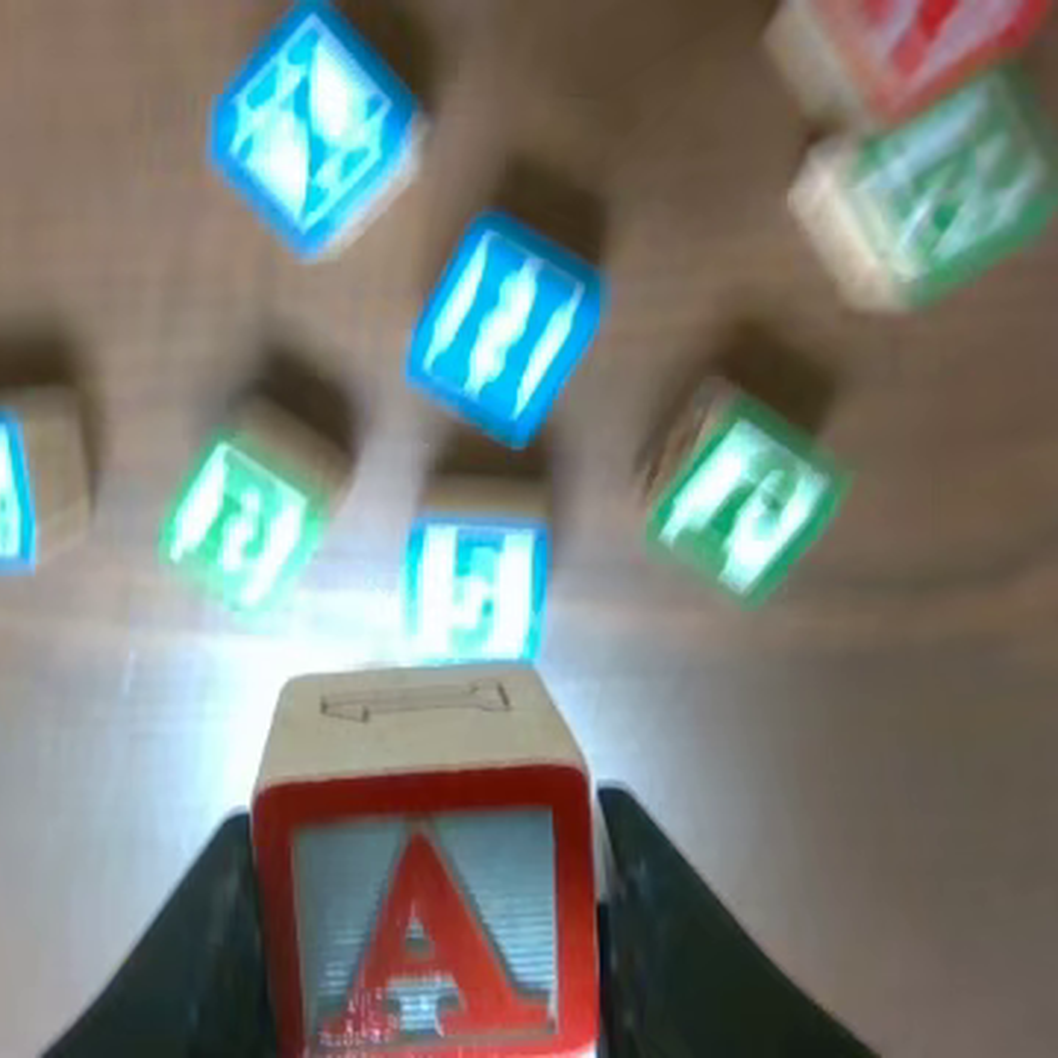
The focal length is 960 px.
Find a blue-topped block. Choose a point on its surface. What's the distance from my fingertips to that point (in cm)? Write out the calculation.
Where the fingertips would meet: at (400, 875), depth ~ 9.5 cm
Blue-topped block: at (512, 312), depth ~ 18.6 cm
Ahead = object depth - fingertip depth = 18.6 - 9.5 = 9.1 cm
Right of the fingertips ~ 2.2 cm
Down from the fingertips ~ -7.6 cm
Straight-line distance = sqrt(ahead**2 + right**2 + down**2) = sqrt(9.1**2 + 2.2**2 + (-7.6)**2) = 12.1 cm
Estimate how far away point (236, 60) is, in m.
0.207
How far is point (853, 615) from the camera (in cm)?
22.7
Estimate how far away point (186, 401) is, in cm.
23.1
